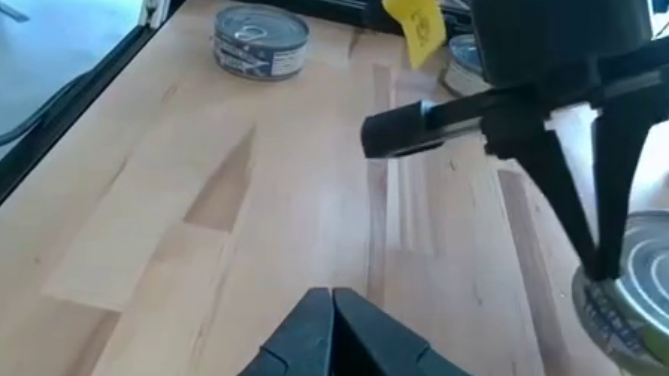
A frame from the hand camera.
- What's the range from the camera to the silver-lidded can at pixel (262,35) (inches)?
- ~16.3 in.
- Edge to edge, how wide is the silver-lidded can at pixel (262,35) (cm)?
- ~8.0 cm.
